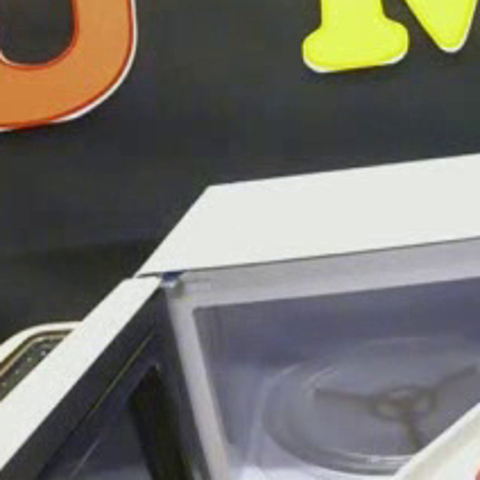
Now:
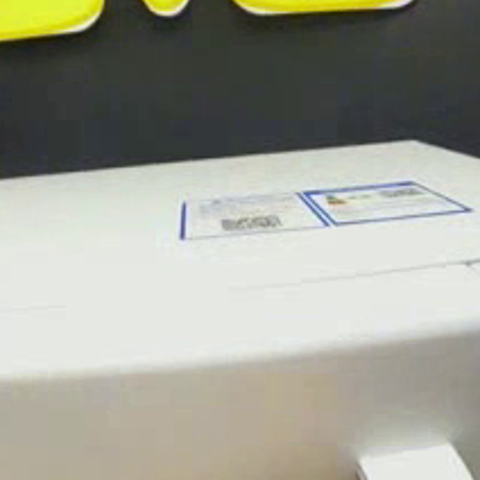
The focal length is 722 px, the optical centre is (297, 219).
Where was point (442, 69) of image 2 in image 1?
out of view
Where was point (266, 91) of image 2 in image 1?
out of view
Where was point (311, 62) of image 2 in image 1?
out of view
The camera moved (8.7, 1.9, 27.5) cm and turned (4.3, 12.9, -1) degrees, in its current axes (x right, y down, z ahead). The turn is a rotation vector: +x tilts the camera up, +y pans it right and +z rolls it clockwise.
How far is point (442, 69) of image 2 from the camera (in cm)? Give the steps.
Same point in image 1: out of view, so can't triangulate
Depth by eye ≈ 51.8 cm
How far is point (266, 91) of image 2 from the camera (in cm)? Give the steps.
Same point in image 1: out of view, so can't triangulate
Depth by eye ≈ 50.1 cm
